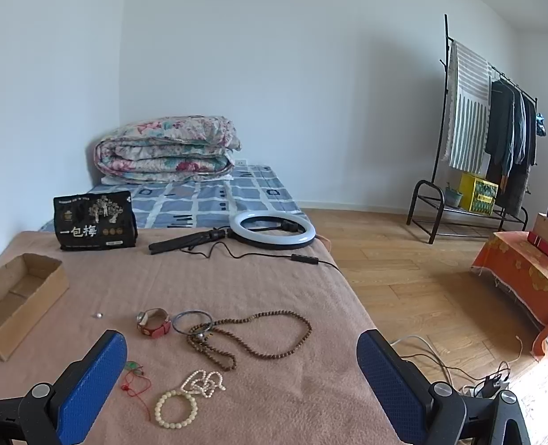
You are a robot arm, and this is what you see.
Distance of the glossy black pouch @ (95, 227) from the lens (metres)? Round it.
0.60 m.
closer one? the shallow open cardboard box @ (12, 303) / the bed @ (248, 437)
The bed.
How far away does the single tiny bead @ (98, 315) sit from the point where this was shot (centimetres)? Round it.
40 cm.
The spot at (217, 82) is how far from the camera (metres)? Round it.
1.55 m.
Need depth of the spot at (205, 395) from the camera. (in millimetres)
303 mm.
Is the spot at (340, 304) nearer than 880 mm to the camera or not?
Yes.
